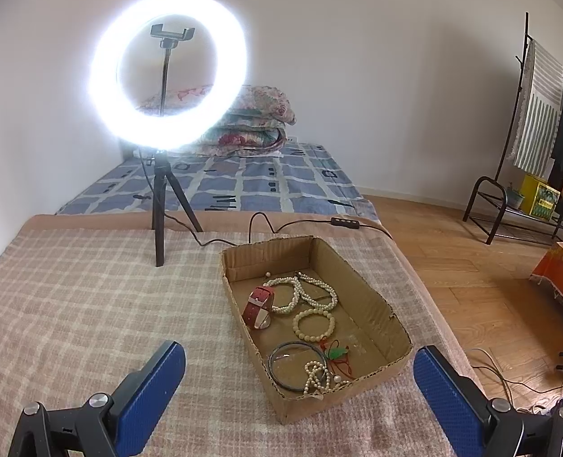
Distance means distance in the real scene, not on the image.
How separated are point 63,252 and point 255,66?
1422mm

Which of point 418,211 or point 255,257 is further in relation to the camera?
point 418,211

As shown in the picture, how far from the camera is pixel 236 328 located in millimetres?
353

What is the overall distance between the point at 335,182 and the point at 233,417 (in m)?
0.894

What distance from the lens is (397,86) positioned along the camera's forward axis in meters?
1.476

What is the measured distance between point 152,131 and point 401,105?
5.325 ft

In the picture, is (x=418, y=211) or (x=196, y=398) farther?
(x=418, y=211)

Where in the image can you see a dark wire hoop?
[295,366]

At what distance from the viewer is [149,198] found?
743 mm

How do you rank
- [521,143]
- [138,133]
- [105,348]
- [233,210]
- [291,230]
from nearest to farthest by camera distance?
1. [105,348]
2. [138,133]
3. [291,230]
4. [233,210]
5. [521,143]

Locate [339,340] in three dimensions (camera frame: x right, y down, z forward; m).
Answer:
(0.076, 0.146, 0.337)

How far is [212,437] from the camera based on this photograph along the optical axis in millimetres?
216

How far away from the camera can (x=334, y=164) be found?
124.2cm

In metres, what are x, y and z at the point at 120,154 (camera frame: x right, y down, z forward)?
(-0.756, -0.371, 1.117)

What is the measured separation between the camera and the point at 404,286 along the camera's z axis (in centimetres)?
44.6

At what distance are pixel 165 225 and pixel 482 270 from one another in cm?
142.9

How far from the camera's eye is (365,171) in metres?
1.769

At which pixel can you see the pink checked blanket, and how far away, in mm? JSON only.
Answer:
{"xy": [70, 310], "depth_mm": 336}

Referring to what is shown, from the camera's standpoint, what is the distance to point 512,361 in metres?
0.640

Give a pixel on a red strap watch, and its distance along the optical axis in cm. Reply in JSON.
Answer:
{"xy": [258, 307], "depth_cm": 32.4}
